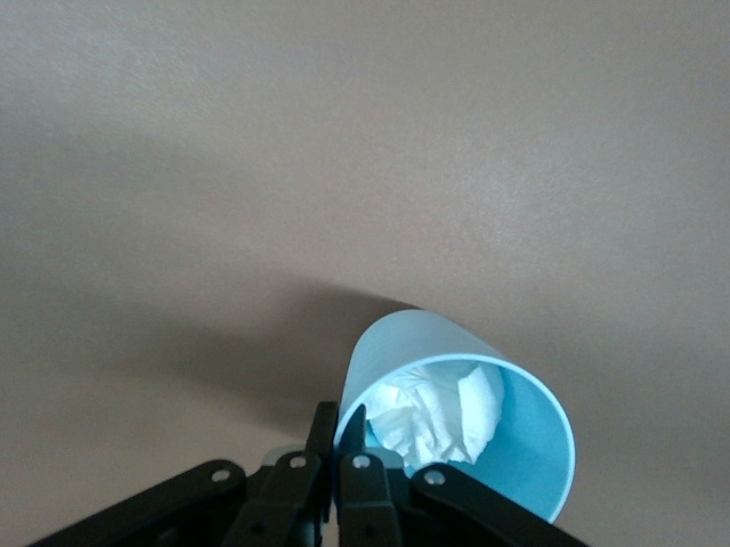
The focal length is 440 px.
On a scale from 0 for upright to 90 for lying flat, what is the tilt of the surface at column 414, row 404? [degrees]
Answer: 68
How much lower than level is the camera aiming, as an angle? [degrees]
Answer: 78
